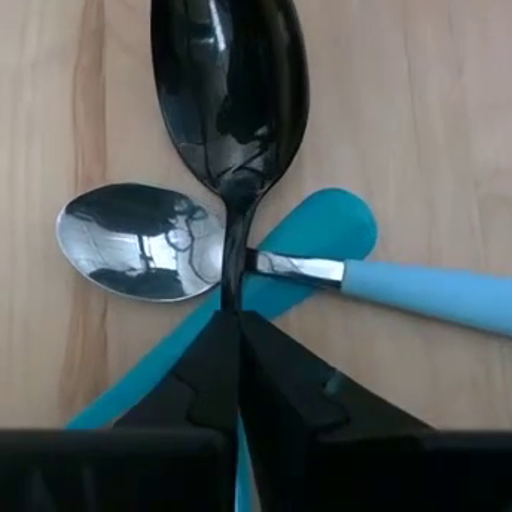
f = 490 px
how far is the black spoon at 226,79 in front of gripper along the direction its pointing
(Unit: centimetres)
About 2.5 centimetres
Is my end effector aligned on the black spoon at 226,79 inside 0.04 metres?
No
